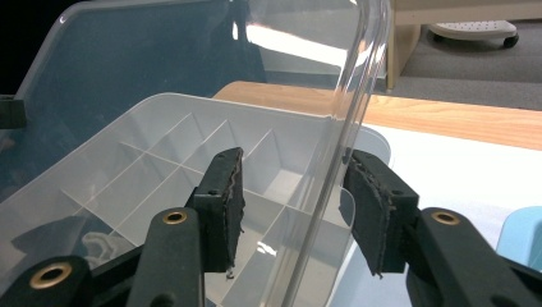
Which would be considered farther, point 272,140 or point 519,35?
point 519,35

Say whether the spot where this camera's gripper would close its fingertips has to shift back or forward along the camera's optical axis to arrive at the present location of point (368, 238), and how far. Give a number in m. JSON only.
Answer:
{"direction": "back", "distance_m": 0.028}

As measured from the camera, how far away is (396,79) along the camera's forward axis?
1.43 m

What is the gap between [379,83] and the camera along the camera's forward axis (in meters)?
1.42

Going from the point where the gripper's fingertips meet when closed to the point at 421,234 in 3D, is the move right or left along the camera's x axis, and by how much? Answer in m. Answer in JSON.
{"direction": "right", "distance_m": 0.028}

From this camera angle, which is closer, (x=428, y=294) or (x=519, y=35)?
(x=428, y=294)

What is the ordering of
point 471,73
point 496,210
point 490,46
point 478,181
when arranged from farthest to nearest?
point 490,46
point 471,73
point 478,181
point 496,210

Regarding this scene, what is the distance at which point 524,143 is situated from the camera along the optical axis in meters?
0.28

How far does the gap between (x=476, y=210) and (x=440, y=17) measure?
1.19 meters

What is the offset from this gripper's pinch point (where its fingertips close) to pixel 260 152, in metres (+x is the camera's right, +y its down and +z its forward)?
(-0.019, -0.007, 0.162)

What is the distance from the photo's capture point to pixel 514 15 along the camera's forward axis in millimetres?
1004

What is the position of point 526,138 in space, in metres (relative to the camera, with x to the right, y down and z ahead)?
(0.263, -0.015, 0.284)

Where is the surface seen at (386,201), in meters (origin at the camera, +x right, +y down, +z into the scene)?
(0.031, 0.013, 0.074)

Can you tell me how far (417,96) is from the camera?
1.30 meters

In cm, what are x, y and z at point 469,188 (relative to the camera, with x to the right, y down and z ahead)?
(17.4, 3.1, 24.0)

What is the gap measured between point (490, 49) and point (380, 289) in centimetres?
173.7

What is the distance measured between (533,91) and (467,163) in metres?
1.29

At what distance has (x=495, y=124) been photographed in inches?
12.11

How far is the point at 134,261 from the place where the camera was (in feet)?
0.22

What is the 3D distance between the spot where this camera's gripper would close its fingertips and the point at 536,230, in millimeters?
120

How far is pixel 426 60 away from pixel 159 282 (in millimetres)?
1770

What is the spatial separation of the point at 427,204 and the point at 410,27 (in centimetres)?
152.3

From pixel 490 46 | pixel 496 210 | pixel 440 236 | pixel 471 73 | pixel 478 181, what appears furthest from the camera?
pixel 490 46

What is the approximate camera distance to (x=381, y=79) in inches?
55.17

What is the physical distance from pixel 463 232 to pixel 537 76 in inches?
63.88

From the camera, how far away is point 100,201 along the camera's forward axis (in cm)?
27.4

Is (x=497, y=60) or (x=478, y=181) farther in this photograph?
(x=497, y=60)
